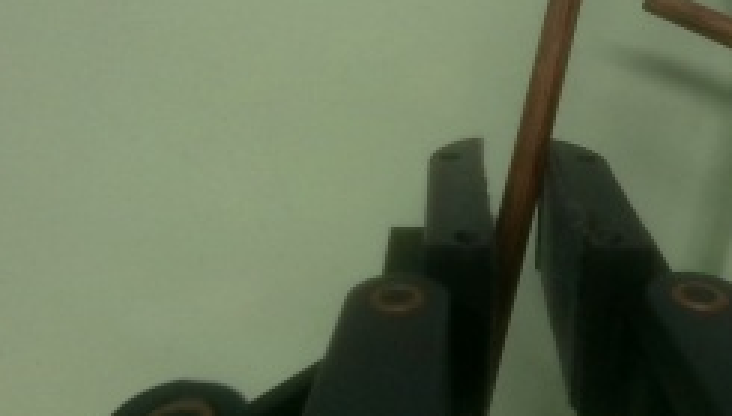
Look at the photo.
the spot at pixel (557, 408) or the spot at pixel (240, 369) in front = the spot at pixel (557, 408)
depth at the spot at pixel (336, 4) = 15.2 centimeters
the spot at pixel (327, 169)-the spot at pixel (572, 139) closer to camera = the spot at pixel (572, 139)
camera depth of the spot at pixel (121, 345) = 16.9 centimeters
